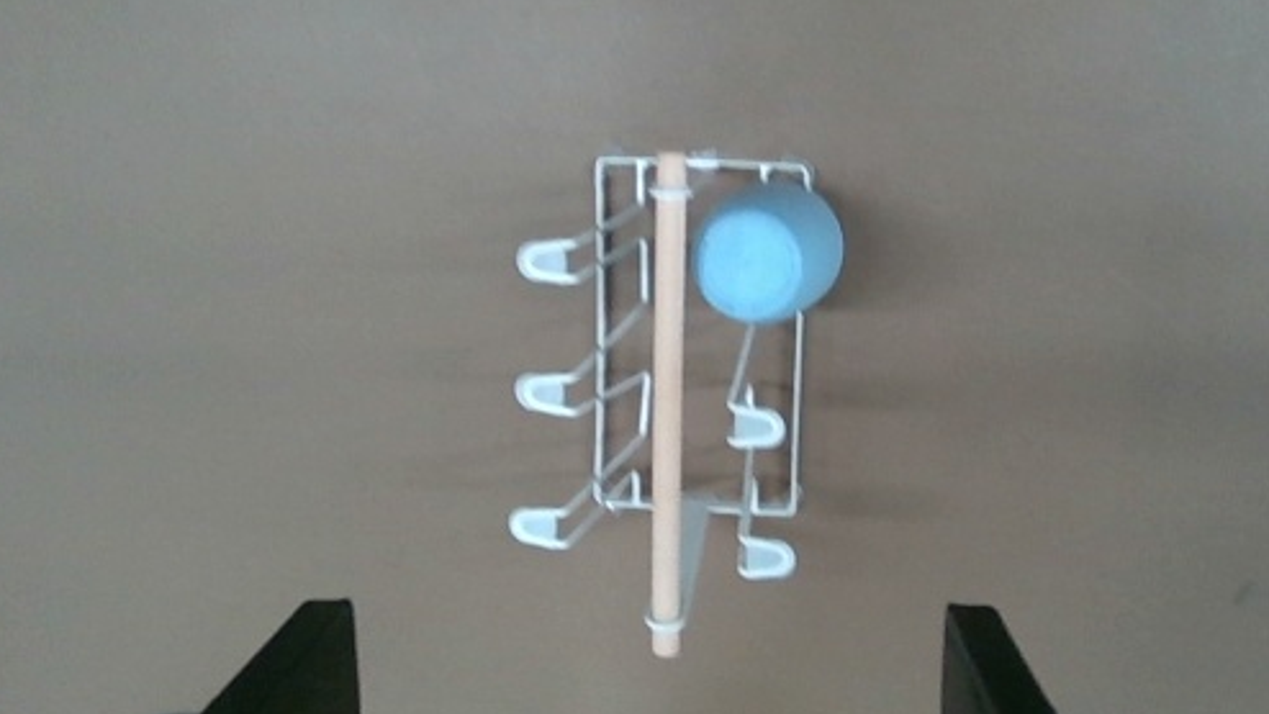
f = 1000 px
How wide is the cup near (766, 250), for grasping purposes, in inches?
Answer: 2.6 in.
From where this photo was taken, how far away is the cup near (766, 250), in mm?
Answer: 469 mm.
